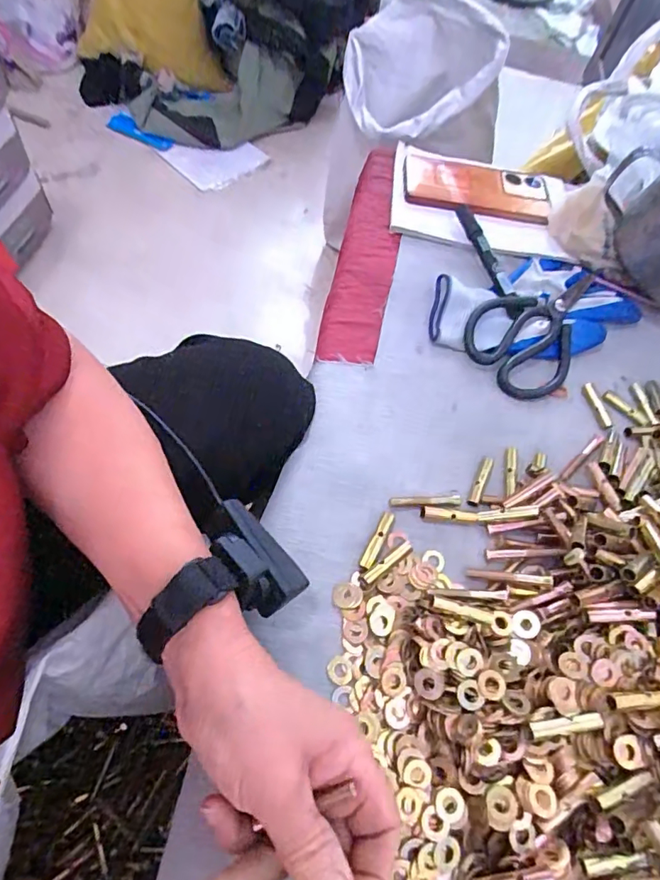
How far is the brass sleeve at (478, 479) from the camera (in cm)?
39.9
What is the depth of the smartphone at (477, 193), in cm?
56.4
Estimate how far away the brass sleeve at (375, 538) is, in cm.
35.6
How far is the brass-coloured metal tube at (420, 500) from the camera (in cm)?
37.3
